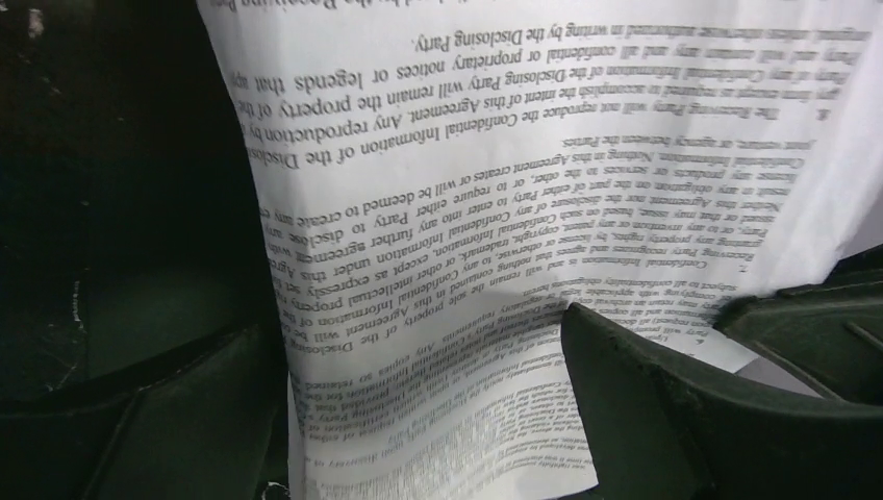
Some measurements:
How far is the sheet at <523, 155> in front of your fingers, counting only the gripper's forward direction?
5.0 centimetres.
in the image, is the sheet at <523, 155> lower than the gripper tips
No.
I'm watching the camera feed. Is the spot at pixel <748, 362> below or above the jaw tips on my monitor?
Below.
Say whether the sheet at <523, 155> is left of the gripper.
No.
